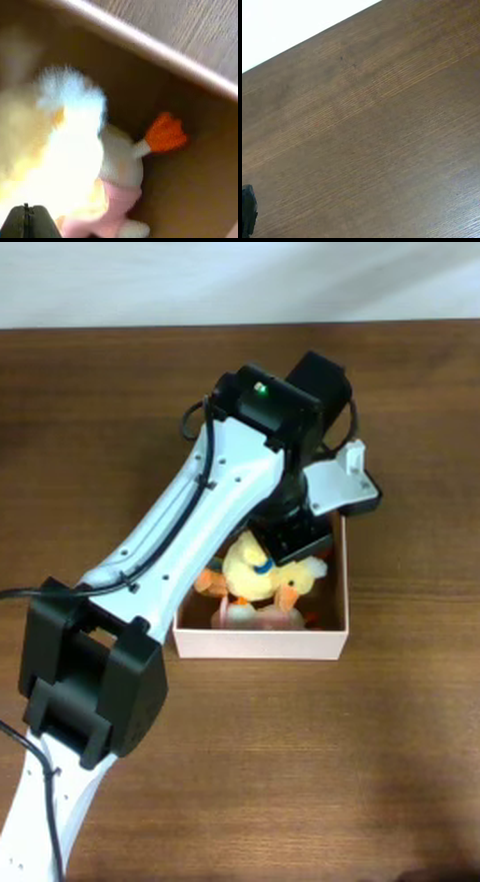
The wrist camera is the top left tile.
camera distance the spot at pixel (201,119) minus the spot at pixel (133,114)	-3.9 cm
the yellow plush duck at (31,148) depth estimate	10.7 cm
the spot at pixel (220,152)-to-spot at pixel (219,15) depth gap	5.3 cm
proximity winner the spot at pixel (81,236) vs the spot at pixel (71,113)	the spot at pixel (71,113)
